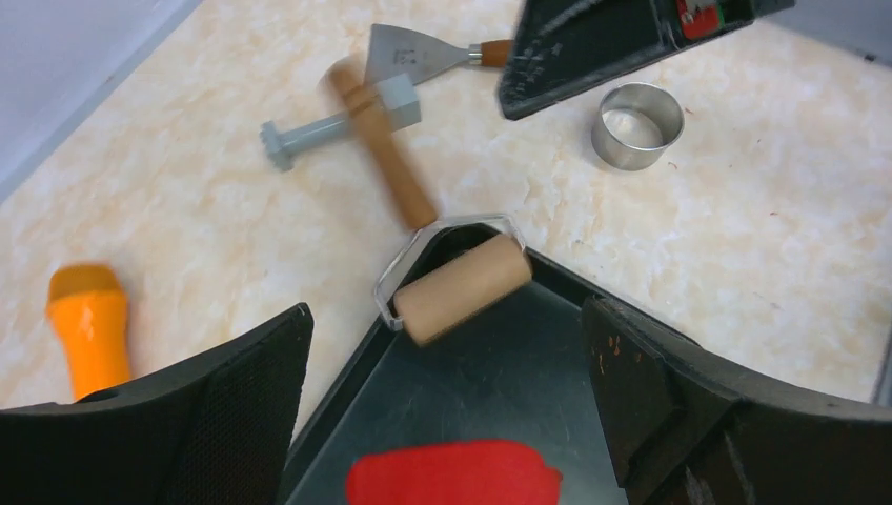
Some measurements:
**Question:** Pulled directly away from the camera, would the roller handle seen at (x=369, y=120) lead the way ahead of the orange handle seen at (x=497, y=47)?
(A) no
(B) yes
**Answer:** (A) no

**Question:** If a second camera were placed far out along the first camera's view direction, facing back at it, which object would it see as closer, the roller handle seen at (x=369, y=120) or the orange handle seen at (x=497, y=47)?
(A) the orange handle
(B) the roller handle
**Answer:** (A) the orange handle

